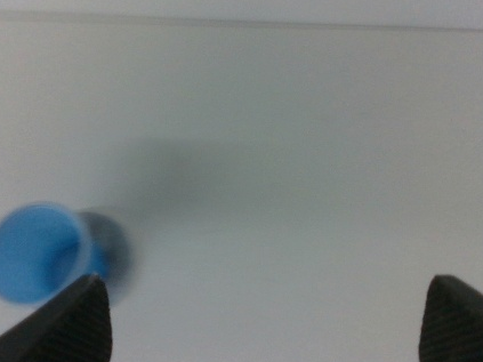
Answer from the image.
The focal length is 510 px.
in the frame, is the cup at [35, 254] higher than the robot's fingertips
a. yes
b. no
a. yes
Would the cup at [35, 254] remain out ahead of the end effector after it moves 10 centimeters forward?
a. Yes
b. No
a. Yes
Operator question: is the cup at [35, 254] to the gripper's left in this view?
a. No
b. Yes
b. Yes
